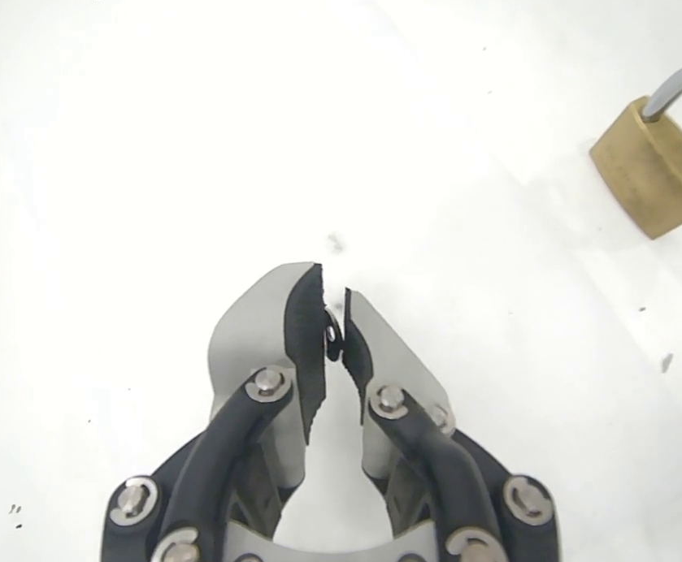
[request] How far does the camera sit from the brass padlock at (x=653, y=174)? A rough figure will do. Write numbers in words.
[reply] One hundred twenty-nine millimetres
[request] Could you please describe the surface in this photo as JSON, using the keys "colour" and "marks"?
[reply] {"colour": "white", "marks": "a few small dark specks and smudges"}
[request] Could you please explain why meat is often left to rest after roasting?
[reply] Resting helps the meat keep more of its juices when it is sliced.
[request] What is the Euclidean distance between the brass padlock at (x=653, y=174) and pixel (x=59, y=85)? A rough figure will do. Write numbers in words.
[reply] Two hundred eighty-nine millimetres
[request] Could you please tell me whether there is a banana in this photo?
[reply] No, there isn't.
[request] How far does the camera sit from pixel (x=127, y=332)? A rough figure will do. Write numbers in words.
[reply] One hundred seventy-four millimetres
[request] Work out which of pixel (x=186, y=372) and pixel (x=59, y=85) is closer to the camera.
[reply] Pixel (x=186, y=372)
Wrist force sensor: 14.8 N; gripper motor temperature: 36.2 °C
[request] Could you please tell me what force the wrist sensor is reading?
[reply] 14.8 N
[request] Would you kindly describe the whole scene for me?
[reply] A two-fingered gripper with black and grey jaws reaches in from the bottom of the view, with a small dark, shiny object between its fingertips. A brass-coloured padlock with a grey shackle sits at the right edge, partly out of view. The background is bright white with a few small dark marks.
